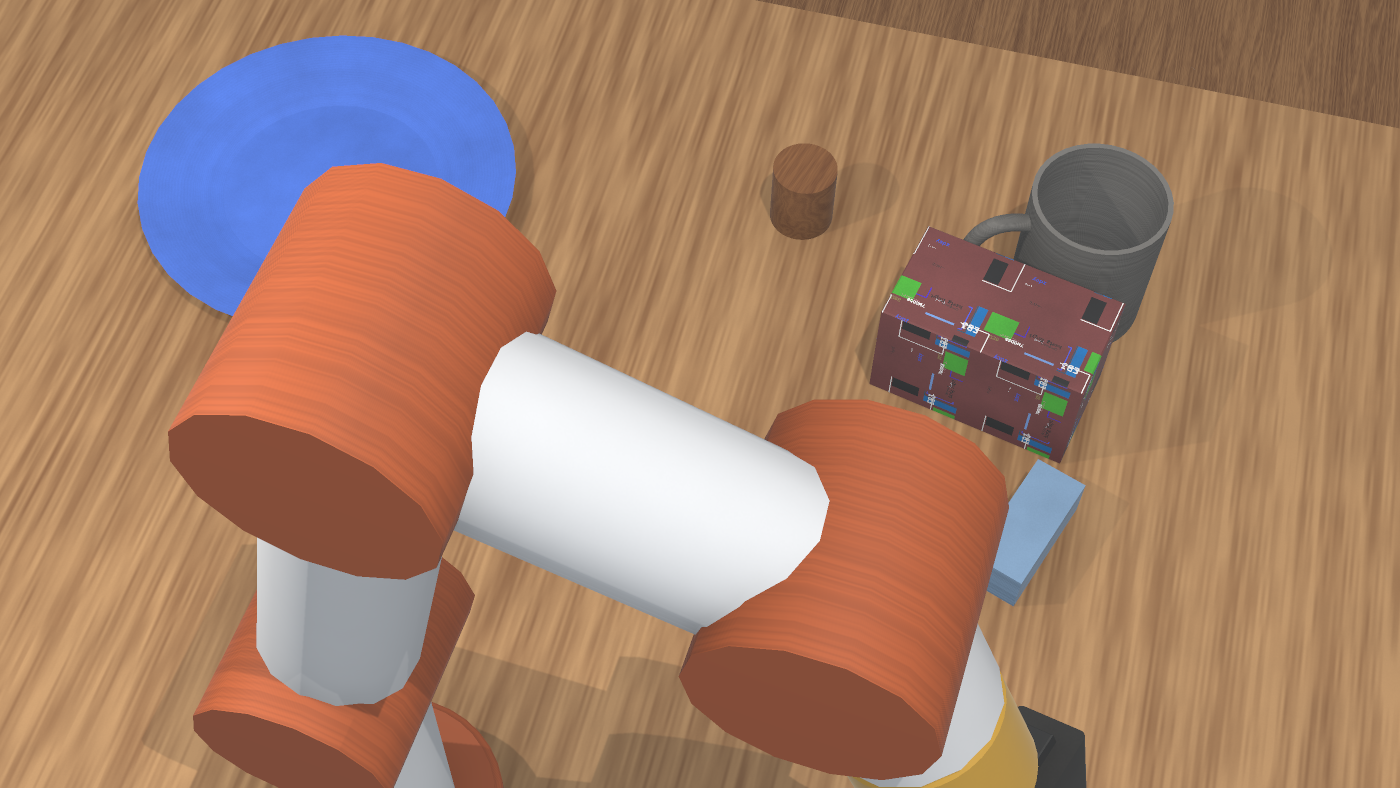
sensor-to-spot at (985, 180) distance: 116.0 centimetres
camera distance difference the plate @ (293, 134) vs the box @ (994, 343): 16.2 centimetres
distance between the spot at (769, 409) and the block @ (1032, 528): 16.7 centimetres
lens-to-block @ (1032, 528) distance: 99.8 centimetres
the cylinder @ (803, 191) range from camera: 109.6 centimetres
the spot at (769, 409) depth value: 106.8 centimetres
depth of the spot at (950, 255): 103.6 centimetres
